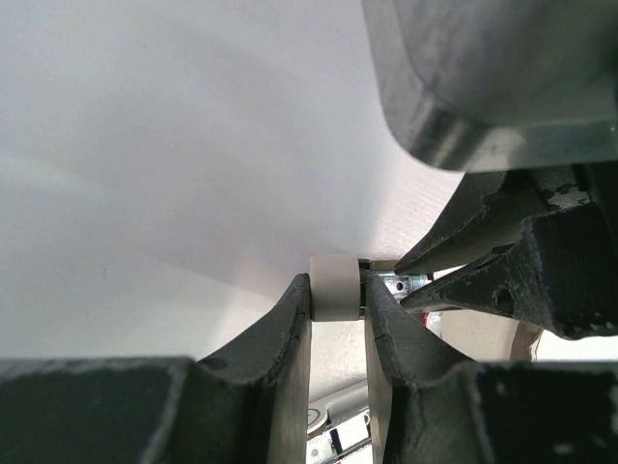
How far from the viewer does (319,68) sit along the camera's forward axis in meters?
0.21

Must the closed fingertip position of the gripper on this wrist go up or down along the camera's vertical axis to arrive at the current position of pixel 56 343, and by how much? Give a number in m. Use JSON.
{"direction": "down", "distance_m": 0.025}

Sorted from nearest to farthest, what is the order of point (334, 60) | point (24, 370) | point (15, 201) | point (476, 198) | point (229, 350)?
point (24, 370)
point (229, 350)
point (476, 198)
point (15, 201)
point (334, 60)

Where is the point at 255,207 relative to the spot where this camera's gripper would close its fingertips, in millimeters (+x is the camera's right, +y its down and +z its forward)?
(-36, -30, 48)

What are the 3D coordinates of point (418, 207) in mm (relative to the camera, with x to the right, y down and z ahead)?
(60, -13, 222)

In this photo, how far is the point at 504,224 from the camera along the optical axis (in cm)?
12.7

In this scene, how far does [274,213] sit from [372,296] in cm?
9.1

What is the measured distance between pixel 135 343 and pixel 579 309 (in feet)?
0.53

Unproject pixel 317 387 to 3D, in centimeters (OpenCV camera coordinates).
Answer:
(0.4, 7.3, 19.6)

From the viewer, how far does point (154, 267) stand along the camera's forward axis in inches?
7.15

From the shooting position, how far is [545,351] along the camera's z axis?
9.36 inches

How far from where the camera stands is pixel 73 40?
0.600 feet

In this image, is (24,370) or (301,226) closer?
(24,370)

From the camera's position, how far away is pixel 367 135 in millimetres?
218

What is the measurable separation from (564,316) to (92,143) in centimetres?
18.1

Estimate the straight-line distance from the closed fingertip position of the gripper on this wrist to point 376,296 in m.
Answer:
0.03

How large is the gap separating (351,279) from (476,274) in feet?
0.13

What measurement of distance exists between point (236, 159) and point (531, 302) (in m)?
0.14

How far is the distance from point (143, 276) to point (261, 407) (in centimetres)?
13.3

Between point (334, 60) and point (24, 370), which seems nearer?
point (24, 370)

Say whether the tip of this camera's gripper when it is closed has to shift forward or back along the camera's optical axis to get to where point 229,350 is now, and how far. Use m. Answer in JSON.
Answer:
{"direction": "back", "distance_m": 0.065}

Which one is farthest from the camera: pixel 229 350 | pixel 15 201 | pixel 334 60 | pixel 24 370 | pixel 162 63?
pixel 334 60

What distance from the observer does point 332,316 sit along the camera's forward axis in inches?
5.16

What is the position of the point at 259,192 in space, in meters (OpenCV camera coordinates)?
(-0.023, -0.018, 0.198)

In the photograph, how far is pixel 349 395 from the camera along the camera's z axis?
0.20 m

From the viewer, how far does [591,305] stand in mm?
75

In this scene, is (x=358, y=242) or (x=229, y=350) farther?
(x=358, y=242)
